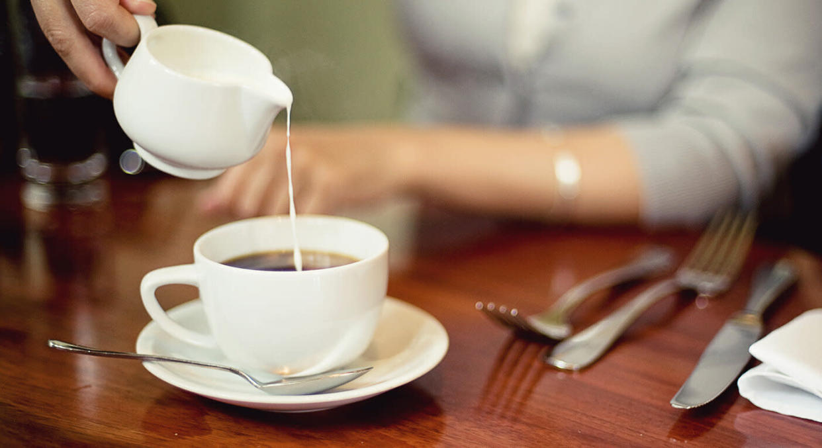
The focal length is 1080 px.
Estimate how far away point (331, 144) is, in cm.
81.0
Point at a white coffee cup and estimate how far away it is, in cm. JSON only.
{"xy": [281, 297], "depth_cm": 46.1}
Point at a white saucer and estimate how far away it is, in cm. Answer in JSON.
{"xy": [386, 353], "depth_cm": 51.7}
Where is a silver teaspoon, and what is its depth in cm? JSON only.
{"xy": [265, 386], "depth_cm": 46.0}
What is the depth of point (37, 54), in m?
0.715
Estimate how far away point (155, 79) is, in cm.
45.6
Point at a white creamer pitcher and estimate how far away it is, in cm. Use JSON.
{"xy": [194, 98], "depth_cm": 45.6}
